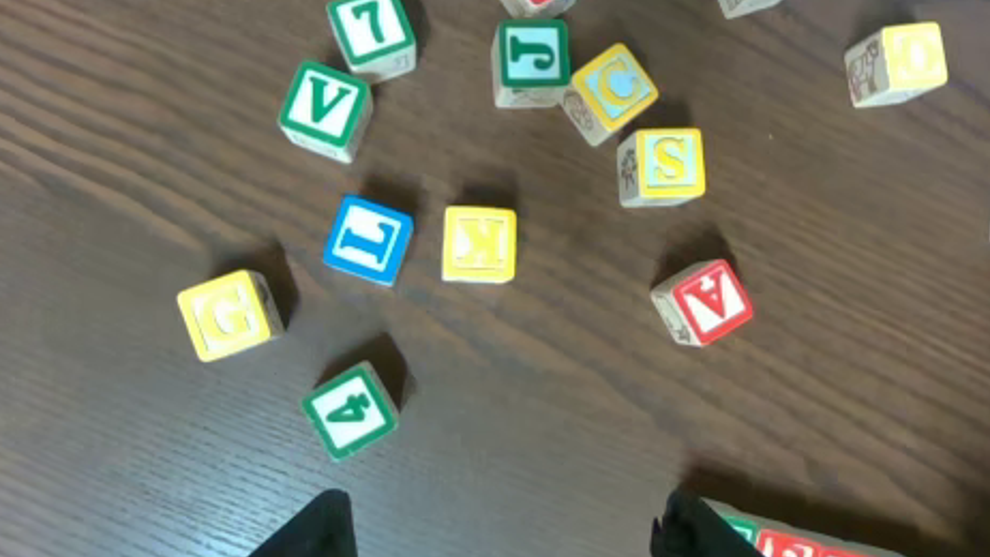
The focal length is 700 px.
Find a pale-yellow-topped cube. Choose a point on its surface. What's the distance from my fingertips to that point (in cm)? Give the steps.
Where the fingertips would meet: at (492, 532), depth ≈ 9.5 cm
Pale-yellow-topped cube: at (478, 228), depth ≈ 29.4 cm
Ahead = object depth − fingertip depth = 29.4 − 9.5 = 19.9 cm
Right of the fingertips ≈ -0.8 cm
Down from the fingertips ≈ -5.8 cm
Distance = √(ahead² + right² + down²) = √(19.9² + (-0.8)² + (-5.8)²) = 20.7 cm
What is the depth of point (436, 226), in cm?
32.3
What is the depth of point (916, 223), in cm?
34.9
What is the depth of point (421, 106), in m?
0.324
